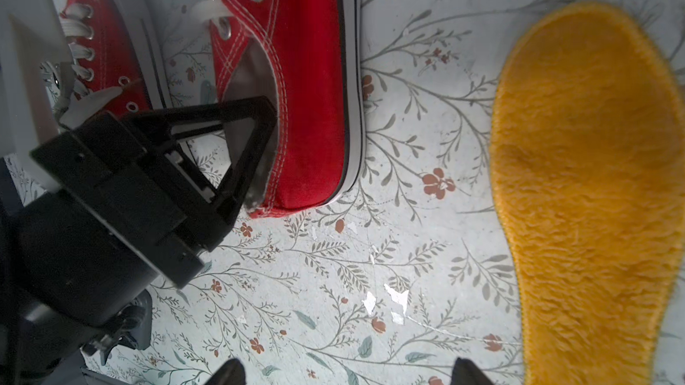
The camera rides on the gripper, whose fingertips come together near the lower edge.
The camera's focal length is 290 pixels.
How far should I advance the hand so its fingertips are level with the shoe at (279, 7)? 10.6 centimetres
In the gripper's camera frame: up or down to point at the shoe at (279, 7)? Up
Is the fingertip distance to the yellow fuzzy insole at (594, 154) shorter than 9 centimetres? No
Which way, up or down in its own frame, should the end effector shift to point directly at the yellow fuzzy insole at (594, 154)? Up
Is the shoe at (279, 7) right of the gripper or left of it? Left
